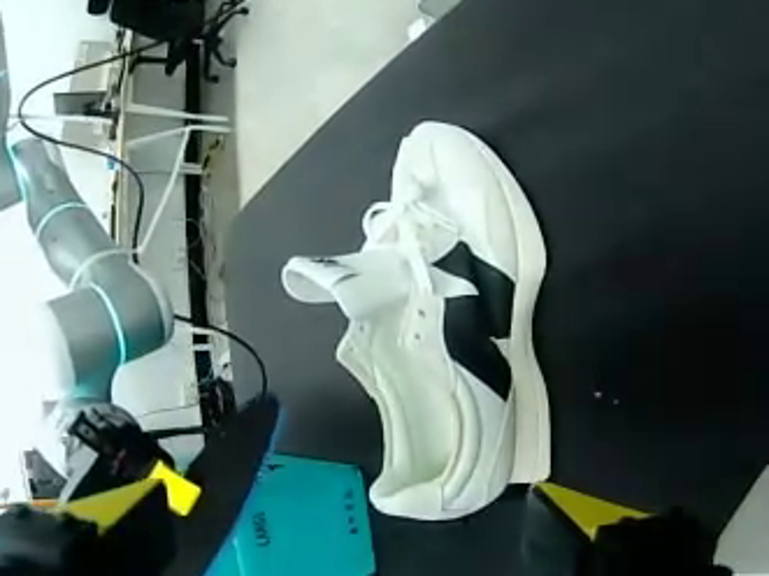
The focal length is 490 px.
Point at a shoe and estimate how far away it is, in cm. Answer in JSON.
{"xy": [440, 284], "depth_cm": 29.5}
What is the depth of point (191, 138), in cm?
358.3
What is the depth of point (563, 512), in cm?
8.5
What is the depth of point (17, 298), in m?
2.706
